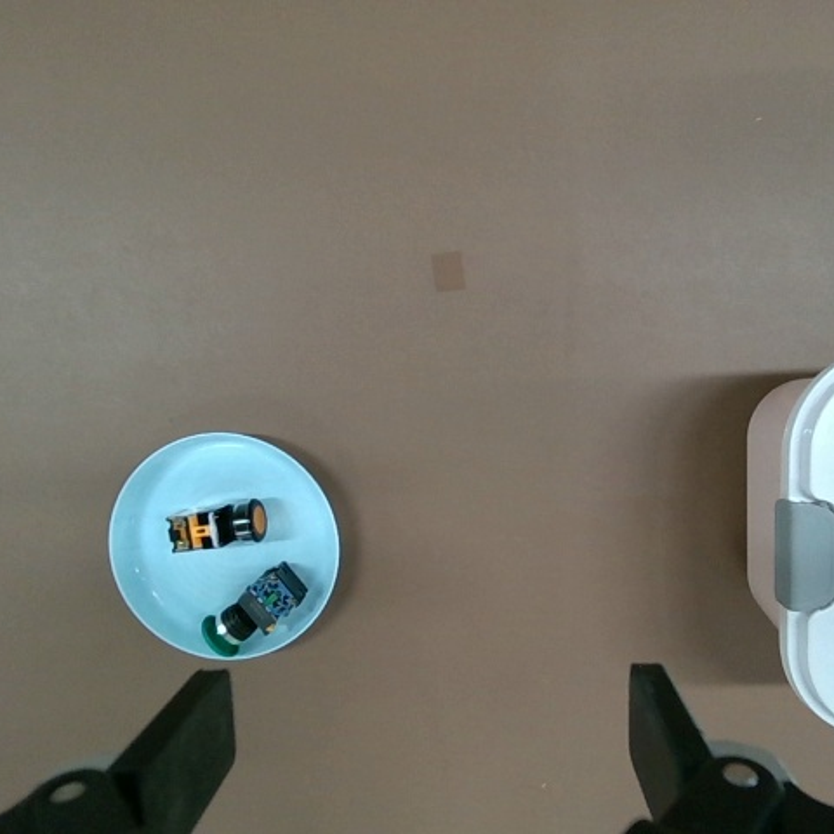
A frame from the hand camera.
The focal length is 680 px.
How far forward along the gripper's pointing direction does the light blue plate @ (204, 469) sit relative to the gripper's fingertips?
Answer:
Approx. 38.0 cm
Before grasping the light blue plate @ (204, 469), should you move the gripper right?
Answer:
No
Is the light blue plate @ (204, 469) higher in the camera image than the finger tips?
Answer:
Yes
